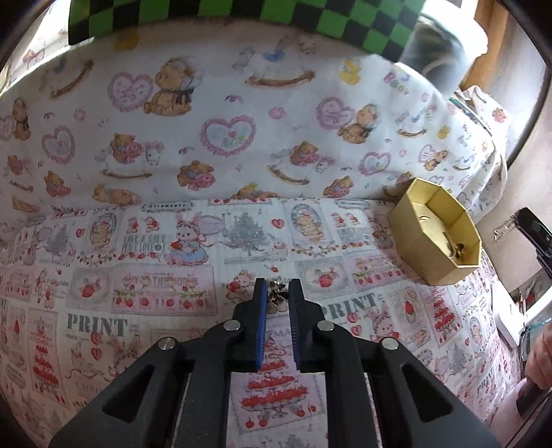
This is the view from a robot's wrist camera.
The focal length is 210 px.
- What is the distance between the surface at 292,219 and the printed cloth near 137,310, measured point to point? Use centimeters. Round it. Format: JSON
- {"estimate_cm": 14}
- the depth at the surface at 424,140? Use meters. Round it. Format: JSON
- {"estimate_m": 0.16}
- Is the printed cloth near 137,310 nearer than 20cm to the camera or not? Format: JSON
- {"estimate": true}
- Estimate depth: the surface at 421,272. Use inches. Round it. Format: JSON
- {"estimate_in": 7}
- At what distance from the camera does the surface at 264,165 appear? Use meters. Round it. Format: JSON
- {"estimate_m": 0.16}
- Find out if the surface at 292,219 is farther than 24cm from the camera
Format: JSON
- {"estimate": false}
